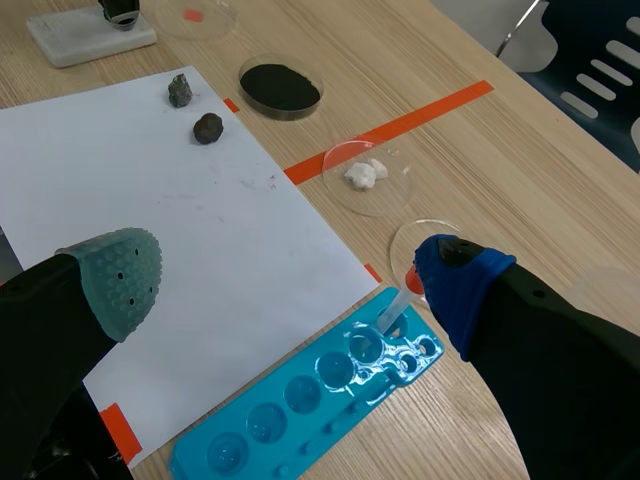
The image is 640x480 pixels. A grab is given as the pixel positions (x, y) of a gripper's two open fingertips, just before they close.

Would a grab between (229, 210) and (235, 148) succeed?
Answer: No

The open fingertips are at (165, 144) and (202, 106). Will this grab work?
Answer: No

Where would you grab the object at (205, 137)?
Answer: [[182, 132], [234, 133]]

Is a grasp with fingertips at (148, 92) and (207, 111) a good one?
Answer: Yes

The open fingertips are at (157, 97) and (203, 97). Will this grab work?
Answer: Yes

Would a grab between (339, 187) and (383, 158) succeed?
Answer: Yes

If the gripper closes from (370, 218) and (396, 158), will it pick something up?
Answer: No

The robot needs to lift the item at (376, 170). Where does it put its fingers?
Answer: [[362, 145], [370, 209]]

